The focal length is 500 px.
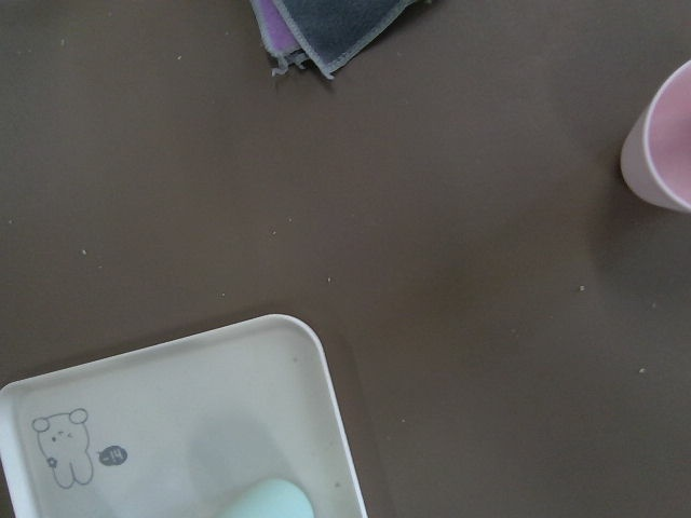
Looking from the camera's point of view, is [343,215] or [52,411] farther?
[52,411]

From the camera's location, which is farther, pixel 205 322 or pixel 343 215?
pixel 205 322

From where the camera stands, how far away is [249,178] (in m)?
0.367

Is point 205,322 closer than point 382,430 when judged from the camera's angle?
No

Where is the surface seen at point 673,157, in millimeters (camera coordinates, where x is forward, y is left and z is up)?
(294, -193, 59)

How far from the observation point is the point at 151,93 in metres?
0.384

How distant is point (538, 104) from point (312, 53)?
0.152m

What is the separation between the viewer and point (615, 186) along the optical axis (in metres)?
0.304

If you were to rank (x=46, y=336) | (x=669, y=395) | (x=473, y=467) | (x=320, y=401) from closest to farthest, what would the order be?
(x=669, y=395)
(x=473, y=467)
(x=320, y=401)
(x=46, y=336)

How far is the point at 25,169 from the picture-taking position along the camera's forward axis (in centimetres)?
41.8

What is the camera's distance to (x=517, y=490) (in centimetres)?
32.8

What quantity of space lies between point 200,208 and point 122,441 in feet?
0.661

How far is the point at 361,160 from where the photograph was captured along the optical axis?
0.344m

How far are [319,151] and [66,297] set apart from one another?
9.71 inches

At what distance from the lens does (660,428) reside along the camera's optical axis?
0.304 metres

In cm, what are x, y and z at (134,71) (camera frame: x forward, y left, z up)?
(38.7, 16.5, 14.4)

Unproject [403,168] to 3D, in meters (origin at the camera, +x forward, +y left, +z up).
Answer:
(0.337, -0.038, 0.060)

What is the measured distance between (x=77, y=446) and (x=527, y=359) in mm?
366

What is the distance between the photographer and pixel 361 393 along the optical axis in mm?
352

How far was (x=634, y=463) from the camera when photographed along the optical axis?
1.013ft

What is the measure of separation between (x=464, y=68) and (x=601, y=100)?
0.086 metres

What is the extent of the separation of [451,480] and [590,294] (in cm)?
15.4

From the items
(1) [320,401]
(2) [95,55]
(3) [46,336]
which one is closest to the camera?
(1) [320,401]
